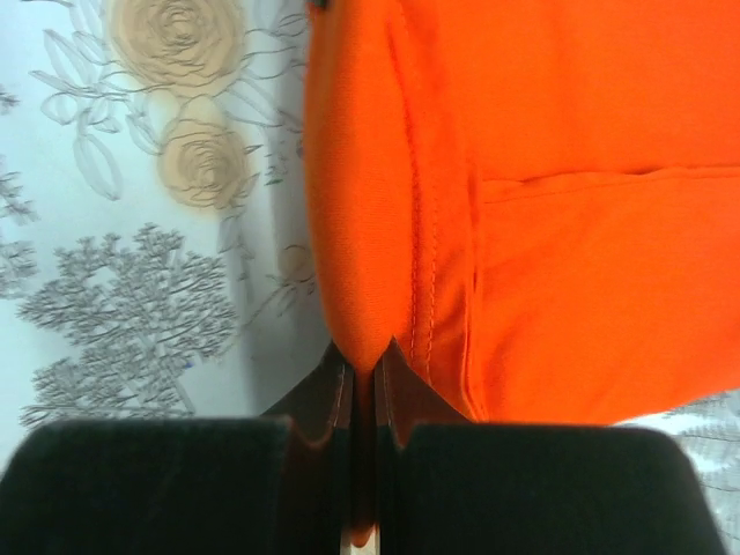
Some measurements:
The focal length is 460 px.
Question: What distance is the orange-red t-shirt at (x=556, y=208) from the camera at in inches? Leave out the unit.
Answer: 6.4

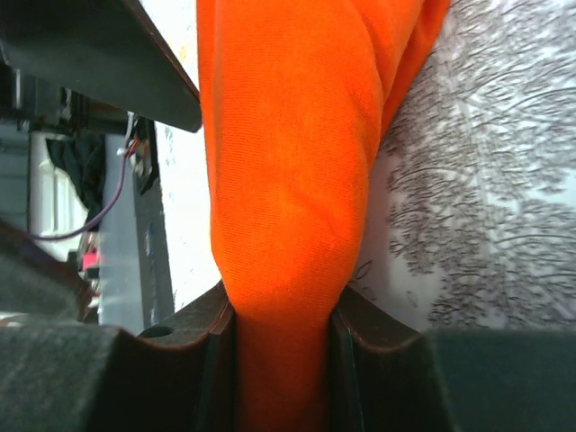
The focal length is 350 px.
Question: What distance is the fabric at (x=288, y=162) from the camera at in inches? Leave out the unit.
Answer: 3.4

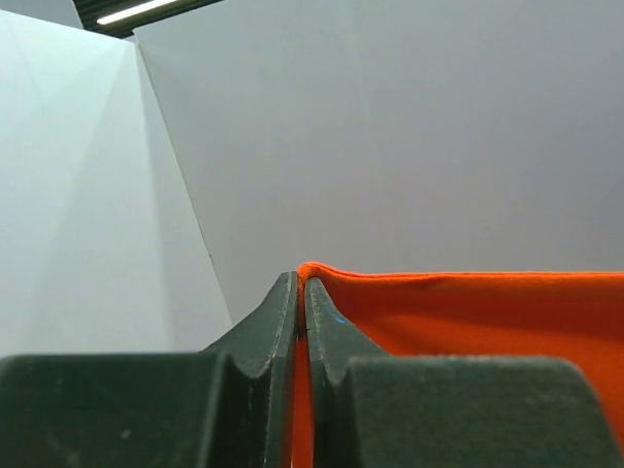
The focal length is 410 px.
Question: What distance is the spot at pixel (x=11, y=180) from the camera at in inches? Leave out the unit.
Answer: 17.8

